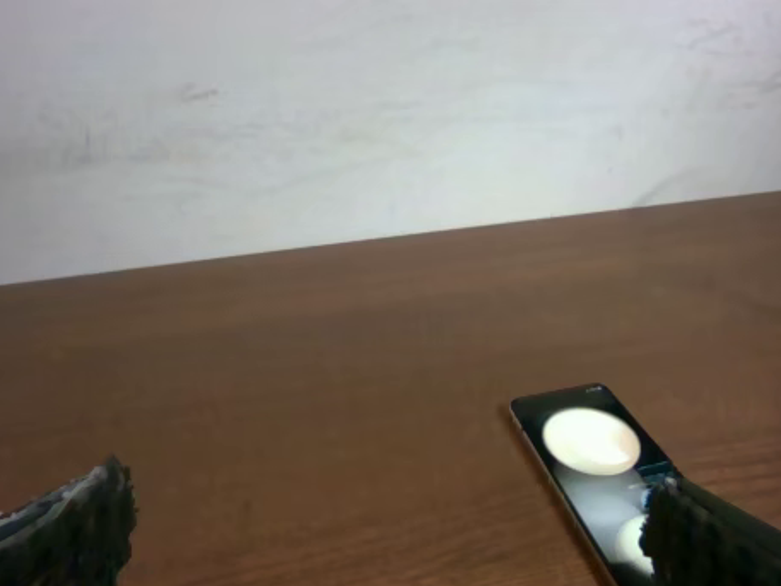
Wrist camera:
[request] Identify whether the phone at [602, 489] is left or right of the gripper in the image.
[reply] right
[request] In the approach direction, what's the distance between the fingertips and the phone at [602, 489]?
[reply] 15.9 cm
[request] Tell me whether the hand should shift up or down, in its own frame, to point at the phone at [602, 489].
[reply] down
